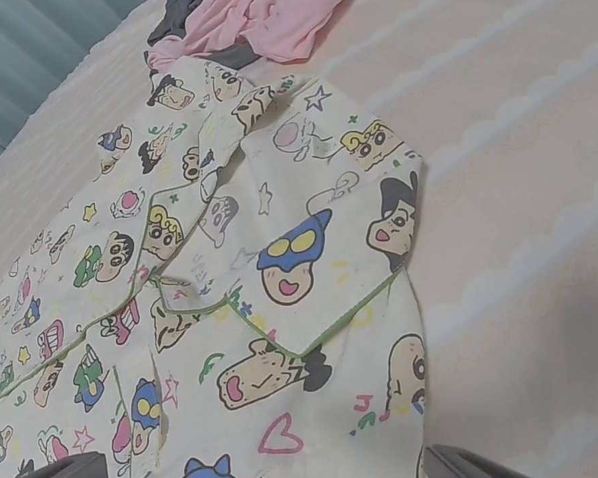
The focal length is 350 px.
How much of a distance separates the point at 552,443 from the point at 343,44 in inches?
13.25

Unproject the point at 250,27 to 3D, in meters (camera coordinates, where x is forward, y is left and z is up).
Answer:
(0.380, 0.050, 0.249)

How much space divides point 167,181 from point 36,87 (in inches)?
58.51

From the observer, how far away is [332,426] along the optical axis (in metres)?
0.156

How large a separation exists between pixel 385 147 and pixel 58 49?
159.7 centimetres

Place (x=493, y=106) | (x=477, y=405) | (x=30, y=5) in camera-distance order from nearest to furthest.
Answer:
(x=477, y=405)
(x=493, y=106)
(x=30, y=5)

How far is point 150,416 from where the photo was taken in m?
0.196

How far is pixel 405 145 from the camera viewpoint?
216 millimetres

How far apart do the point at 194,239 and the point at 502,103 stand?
24.2 cm

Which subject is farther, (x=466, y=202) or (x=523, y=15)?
(x=523, y=15)

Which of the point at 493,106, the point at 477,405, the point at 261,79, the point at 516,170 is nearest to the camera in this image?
the point at 477,405

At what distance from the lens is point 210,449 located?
0.510 ft

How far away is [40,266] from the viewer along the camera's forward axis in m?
0.376

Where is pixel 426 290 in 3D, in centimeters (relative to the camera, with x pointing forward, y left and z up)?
(17.2, -6.5, -2.5)

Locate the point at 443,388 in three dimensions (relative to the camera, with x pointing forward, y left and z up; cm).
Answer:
(14.5, -6.7, -6.6)

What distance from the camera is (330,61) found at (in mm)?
308

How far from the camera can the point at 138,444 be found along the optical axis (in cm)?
19.0

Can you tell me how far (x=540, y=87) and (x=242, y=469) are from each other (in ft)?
0.929

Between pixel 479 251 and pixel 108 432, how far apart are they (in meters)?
0.270

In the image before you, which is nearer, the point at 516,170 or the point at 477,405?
the point at 477,405

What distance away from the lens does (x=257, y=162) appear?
0.266 meters

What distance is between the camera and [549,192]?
0.546 feet

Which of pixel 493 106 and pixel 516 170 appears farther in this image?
pixel 493 106
